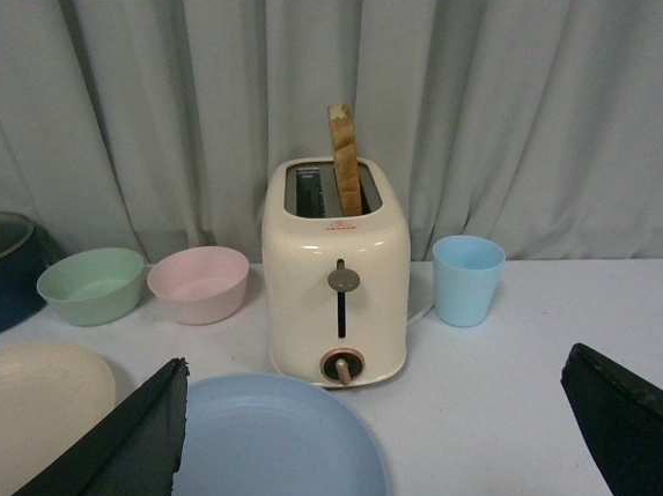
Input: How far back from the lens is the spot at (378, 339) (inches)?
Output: Roughly 15.7 inches from the viewpoint.
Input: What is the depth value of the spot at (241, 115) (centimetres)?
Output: 49.7 centimetres.
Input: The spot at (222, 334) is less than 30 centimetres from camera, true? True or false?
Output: False.
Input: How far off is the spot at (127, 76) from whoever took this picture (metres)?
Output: 0.490 metres.
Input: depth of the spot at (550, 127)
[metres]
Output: Around 0.514 metres.
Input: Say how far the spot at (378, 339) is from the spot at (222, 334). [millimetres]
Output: It comes to 193 millimetres.
